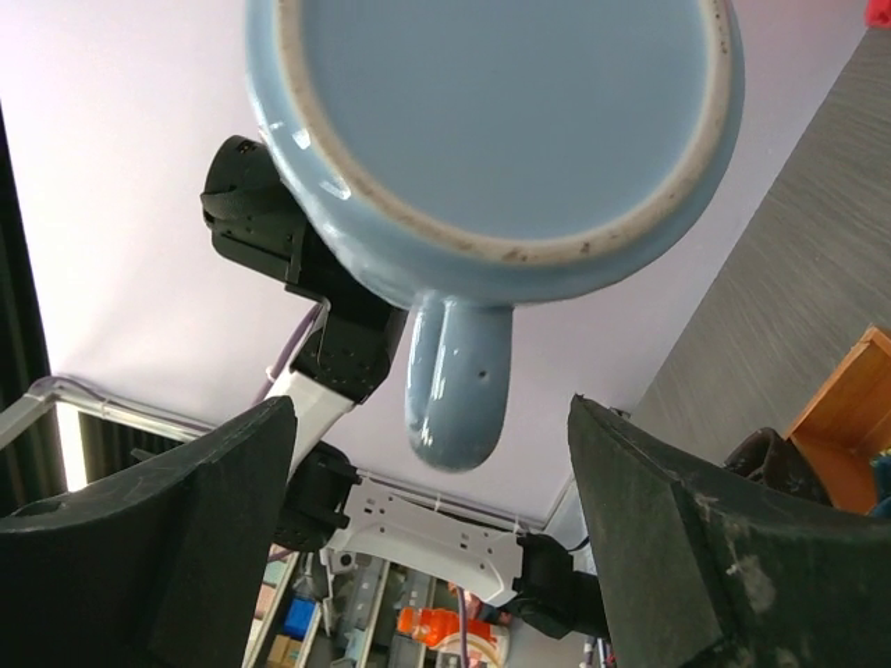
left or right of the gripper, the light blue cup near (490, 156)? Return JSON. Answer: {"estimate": "right"}
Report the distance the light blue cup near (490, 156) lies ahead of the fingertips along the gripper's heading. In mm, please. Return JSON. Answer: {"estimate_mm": 11}
